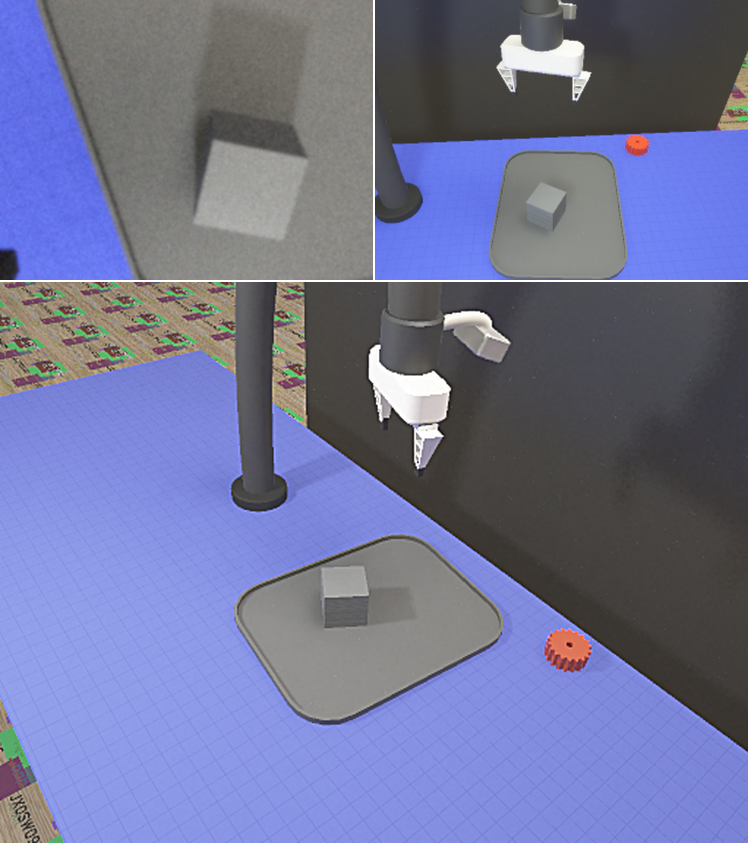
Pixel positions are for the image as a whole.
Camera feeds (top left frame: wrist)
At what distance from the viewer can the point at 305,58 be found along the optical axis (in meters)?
0.335

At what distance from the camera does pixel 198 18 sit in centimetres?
32.8

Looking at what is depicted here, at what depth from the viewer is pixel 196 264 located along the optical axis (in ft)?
1.304

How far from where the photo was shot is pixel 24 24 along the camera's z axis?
0.336m

